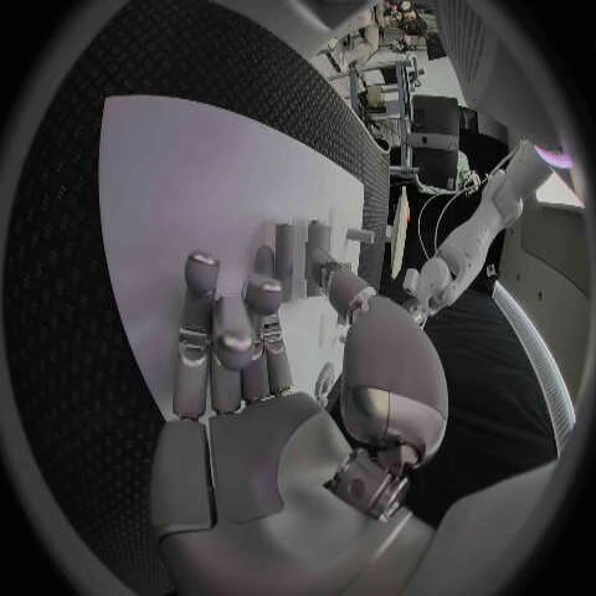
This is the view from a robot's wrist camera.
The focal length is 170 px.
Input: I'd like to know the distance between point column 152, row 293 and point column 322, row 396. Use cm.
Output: Roughly 30.9cm
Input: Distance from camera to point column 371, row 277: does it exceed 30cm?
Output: Yes
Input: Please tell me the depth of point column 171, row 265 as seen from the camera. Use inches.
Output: Roughly 3.3in
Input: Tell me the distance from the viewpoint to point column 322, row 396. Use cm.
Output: Roughly 30.3cm
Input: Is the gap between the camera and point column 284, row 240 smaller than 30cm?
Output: Yes
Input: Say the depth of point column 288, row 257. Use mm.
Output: Roughly 135mm
